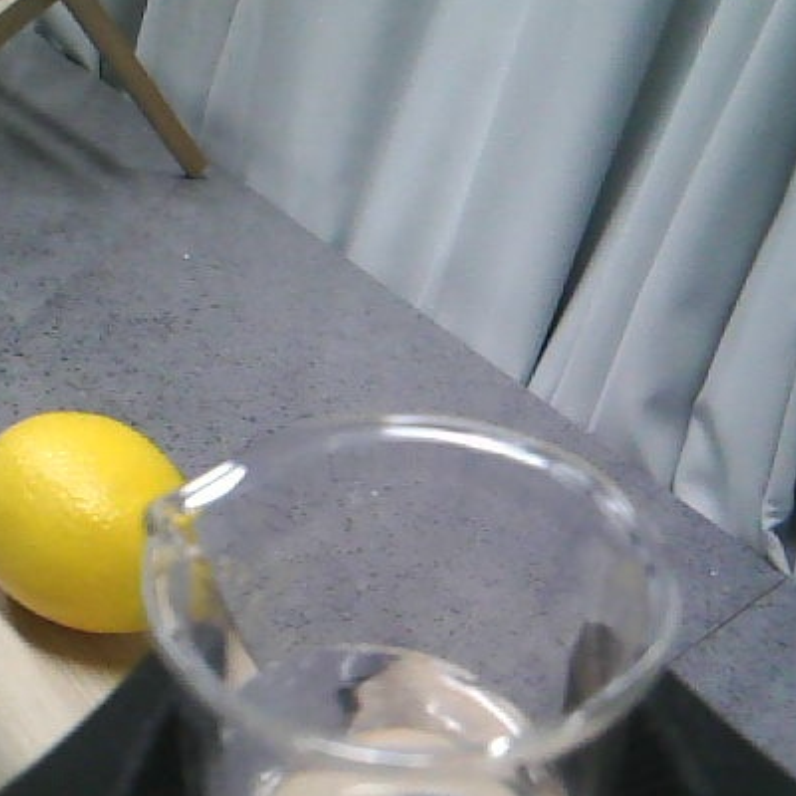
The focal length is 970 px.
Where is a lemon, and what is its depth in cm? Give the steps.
Pixel: (74, 516)
Endpoints: (39, 615), (92, 412)
Size in pixels = sqrt((92 - 39)**2 + (615 - 412)**2) = 210 px
Real size ~ 6.7 cm
Distance = focal length * real size / size in pixels = 970 * 6.7 / 210 = 30.9 cm
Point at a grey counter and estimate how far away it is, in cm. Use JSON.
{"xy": [164, 291], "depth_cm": 59.9}
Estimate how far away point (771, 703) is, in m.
0.457
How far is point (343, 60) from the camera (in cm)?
71.1
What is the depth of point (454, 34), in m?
0.682
